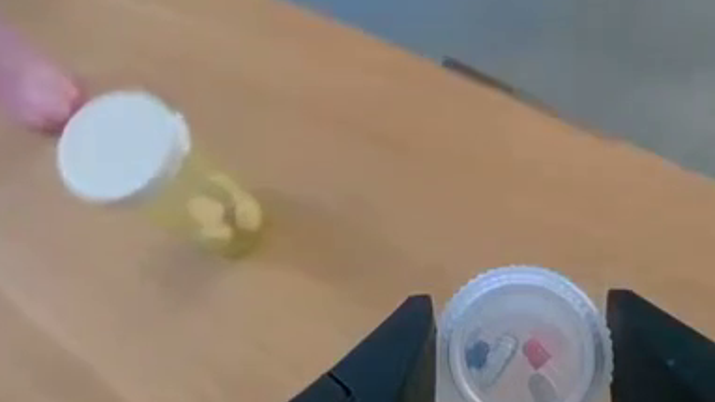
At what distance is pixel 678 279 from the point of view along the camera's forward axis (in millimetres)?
165

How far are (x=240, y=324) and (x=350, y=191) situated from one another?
0.05m

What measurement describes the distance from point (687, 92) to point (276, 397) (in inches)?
47.92

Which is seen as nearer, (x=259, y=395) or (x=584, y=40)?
(x=259, y=395)

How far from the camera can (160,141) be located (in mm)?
143

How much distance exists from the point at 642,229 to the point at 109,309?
0.546ft

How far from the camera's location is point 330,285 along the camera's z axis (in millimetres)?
189

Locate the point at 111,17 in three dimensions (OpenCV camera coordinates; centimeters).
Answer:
(-8.8, -6.7, 24.1)

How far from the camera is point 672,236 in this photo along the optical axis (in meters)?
0.17

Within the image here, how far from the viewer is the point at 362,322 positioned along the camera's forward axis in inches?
7.19

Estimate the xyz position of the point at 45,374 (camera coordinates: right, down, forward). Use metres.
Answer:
(-0.092, 0.053, 0.200)

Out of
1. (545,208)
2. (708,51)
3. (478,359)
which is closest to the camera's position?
(478,359)

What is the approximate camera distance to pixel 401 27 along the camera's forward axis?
4.374 feet

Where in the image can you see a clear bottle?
(523, 363)

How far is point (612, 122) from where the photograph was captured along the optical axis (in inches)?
45.50

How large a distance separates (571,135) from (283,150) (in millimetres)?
94

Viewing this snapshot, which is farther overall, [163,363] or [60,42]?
[60,42]

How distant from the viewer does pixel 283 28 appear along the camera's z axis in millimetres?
224
